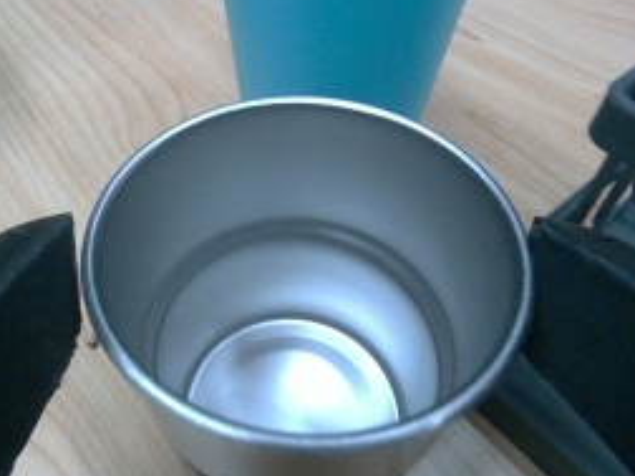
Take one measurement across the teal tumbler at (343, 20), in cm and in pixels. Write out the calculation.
Real span ≈ 6.5 cm
Opposite edges: (228, 20), (457, 20)
Apparent span = 457 - 228 = 229 px
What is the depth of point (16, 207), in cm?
22.1
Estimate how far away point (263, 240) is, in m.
0.140
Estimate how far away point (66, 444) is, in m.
0.157
